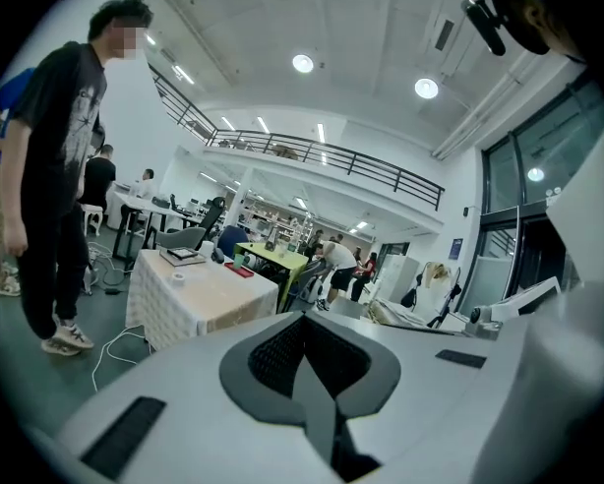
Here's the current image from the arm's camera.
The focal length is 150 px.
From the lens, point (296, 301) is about 7.2 feet away.
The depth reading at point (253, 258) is 8.1 feet.
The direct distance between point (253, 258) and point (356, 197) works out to 8.8 feet.
